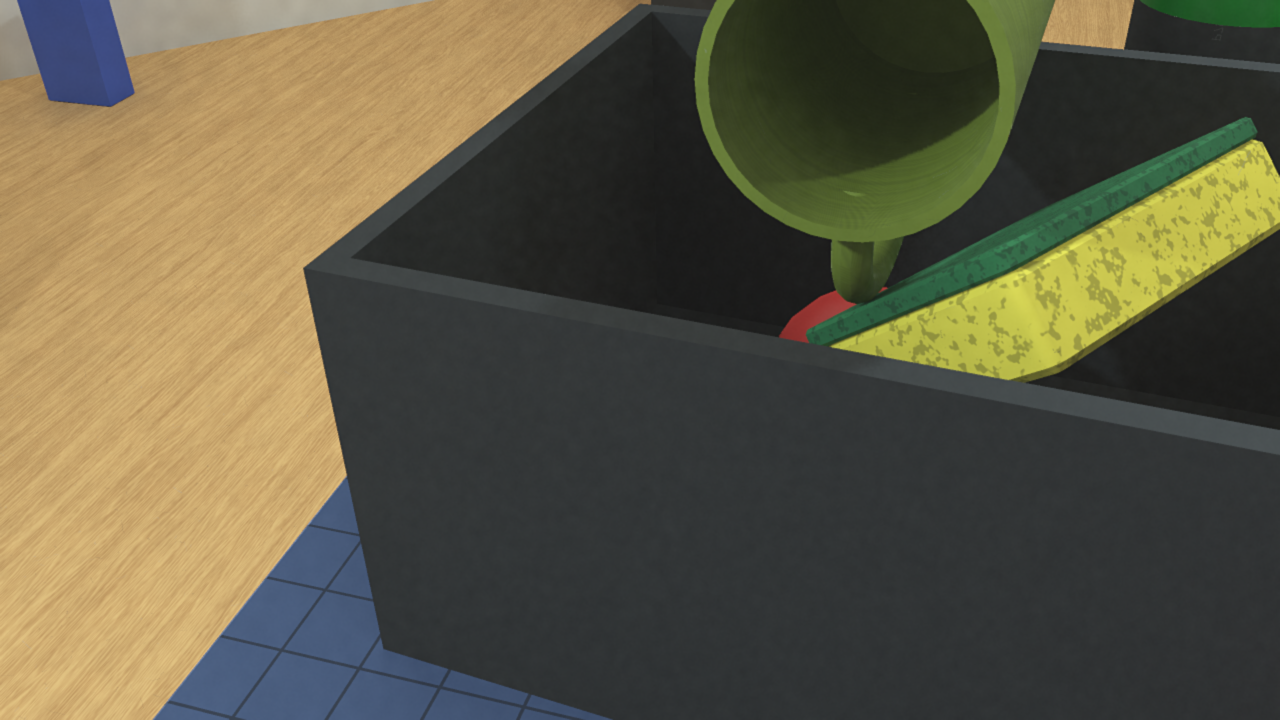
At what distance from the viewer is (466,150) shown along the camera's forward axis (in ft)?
1.003

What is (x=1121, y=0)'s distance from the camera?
353.5 centimetres

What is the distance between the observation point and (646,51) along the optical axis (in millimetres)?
403

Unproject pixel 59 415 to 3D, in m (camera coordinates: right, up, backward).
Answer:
(-0.933, -0.089, -1.874)

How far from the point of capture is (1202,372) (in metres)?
0.396

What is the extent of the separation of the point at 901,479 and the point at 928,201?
0.213ft

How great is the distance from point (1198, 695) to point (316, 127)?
284.8 centimetres

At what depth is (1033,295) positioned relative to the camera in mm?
251

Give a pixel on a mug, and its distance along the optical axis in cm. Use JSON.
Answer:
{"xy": [863, 113], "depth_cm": 31.0}

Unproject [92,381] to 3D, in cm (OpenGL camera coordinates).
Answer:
(-91.7, -3.6, -195.3)

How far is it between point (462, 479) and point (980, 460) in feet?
0.390

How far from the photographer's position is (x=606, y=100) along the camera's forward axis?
37.8cm

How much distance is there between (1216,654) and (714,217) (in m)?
0.254

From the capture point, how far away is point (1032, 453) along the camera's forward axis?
211 mm

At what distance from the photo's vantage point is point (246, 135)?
9.258ft

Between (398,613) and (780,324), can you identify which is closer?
(398,613)

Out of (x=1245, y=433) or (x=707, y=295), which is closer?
(x=1245, y=433)

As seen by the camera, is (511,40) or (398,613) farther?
(511,40)
